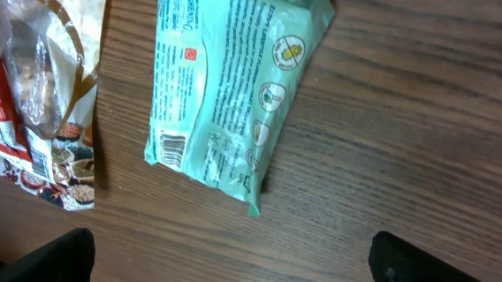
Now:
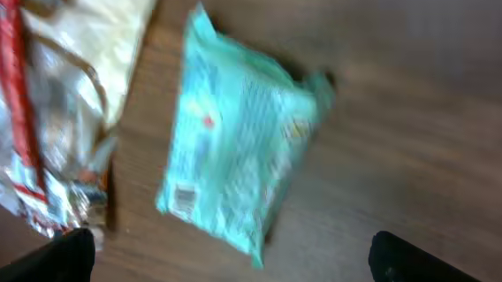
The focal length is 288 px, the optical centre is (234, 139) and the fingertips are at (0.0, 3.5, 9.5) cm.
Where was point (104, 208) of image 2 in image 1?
[91, 162]
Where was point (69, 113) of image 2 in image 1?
[41, 60]
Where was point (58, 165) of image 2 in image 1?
[36, 119]
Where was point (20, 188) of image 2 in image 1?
[2, 147]
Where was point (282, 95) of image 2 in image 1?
[271, 8]
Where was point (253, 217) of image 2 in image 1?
[245, 159]
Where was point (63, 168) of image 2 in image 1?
[42, 122]
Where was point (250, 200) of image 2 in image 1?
[241, 140]
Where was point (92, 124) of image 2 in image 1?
[68, 71]
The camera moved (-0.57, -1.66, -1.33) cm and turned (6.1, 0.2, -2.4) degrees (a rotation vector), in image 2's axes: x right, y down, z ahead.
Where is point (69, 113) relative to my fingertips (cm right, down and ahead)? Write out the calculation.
Same point in image 1: (41, 60)
Lens distortion: small
With the camera's turn undone = (41, 60) rotated by (-6.1, -0.2, 2.4) degrees = (47, 84)
Disparity in y = 84 − 113 = -29 px
Pixels from centre = 84 − 139 = -55 px
Depth = (focal length × move down − pixels from centre × move ahead) ÷ disparity = (288 × (-1.66) − (-55) × (-1.33)) ÷ (-29) = (-478.08 − 73.15) ÷ (-29) = -551.23 ÷ (-29) = 19.0 cm
Right of the camera = (x − centre x) × depth ÷ focal length = (69 − 234) × 19.0 ÷ 288 = -10.9 cm
Down from the camera = (y − centre y) × depth ÷ focal length = (113 − 139) × 19.0 ÷ 288 = -1.7 cm
From the fingertips = (right, down, depth) − fingertips = (-10.9, -1.7, 19.0) − (0.0, 3.5, 9.5) = (-10.9, -5.2, 9.5) cm
If I closed now, would that point be between the fingertips? no
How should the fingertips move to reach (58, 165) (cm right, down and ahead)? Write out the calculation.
Same point in image 1: (36, 119)
Lens distortion: small
With the camera's turn undone = (36, 119) rotated by (-6.1, -0.2, 2.4) degrees = (36, 141)
Disparity in y = 141 − 165 = -24 px
Pixels from centre = 141 − 139 = 2 px
Depth = (focal length × move down − pixels from centre × move ahead) ÷ disparity = (288 × (-1.66) − 2 × (-1.33)) ÷ (-24) = (-478.08 − (-2.66)) ÷ (-24) = -475.42 ÷ (-24) = 19.8 cm
Right of the camera ≈ -12.2 cm
Down from the camera ≈ 1.9 cm
From the fingertips = (right, down, depth) − fingertips = (-12.2, 1.9, 19.8) − (0.0, 3.5, 9.5) = (-12.2, -1.6, 10.3) cm
If I closed now, would that point be between the fingertips? no
